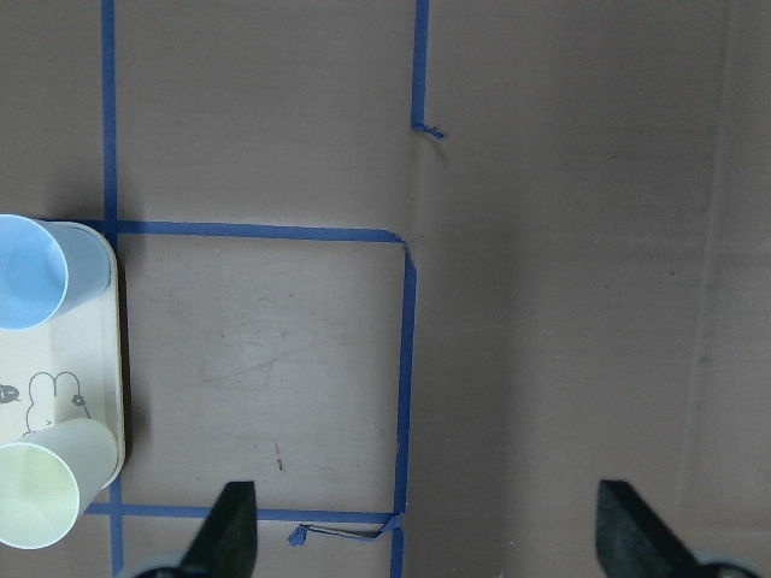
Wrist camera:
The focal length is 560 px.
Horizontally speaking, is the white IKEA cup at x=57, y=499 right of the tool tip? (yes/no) No
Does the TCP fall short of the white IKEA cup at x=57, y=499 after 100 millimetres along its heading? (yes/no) Yes
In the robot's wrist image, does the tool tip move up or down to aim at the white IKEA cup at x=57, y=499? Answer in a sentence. In the wrist camera frame, the gripper points at the white IKEA cup at x=57, y=499 by going down.
